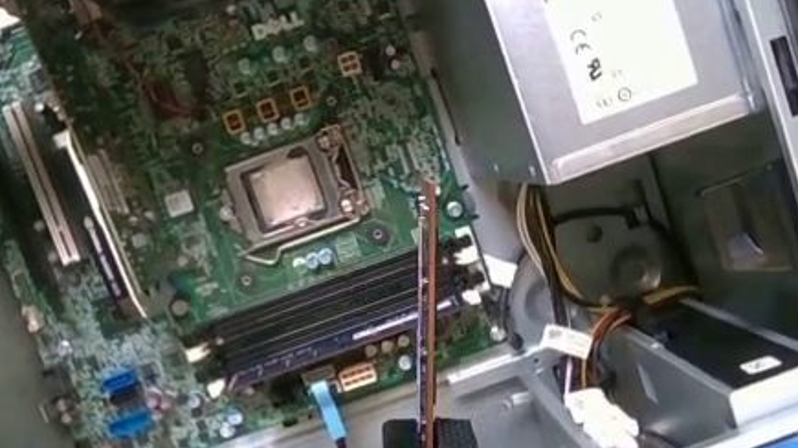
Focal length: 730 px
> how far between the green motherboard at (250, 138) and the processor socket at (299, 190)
about 38 mm
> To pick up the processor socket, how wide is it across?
about 47 mm
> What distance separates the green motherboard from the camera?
about 383 mm
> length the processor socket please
about 68 mm
